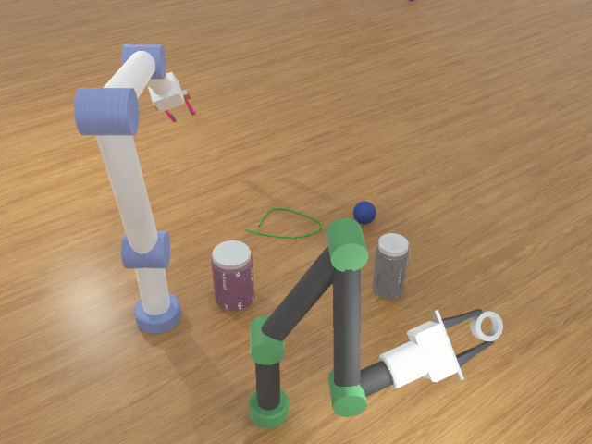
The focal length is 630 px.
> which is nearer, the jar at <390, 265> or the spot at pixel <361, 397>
the spot at pixel <361, 397>
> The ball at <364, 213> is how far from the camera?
1.53 m
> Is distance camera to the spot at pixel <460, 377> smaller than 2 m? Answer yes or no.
yes
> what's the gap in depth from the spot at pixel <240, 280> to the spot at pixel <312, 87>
0.89 m
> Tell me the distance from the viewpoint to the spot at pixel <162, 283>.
1.24 m
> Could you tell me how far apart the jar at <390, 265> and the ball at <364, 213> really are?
0.26 m
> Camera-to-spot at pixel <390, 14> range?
2.74 m
